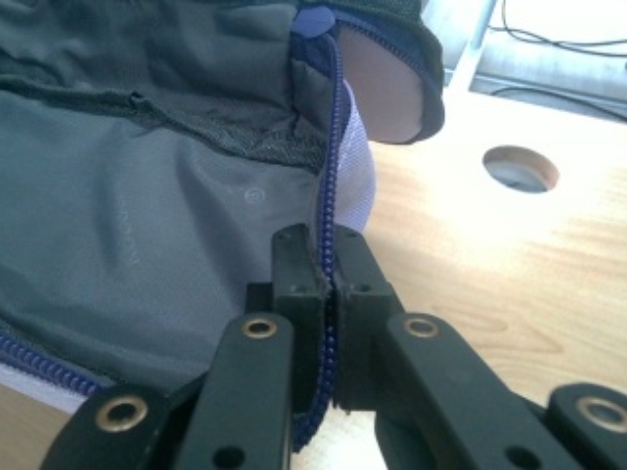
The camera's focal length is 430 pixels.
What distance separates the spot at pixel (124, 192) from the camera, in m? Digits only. 0.129
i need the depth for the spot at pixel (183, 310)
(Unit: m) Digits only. 0.095
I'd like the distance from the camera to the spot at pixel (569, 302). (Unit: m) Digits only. 0.233
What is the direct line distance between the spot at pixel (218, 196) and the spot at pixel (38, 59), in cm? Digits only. 11.6
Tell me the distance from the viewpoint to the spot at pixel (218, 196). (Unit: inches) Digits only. 4.7
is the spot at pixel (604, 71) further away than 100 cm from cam Yes.
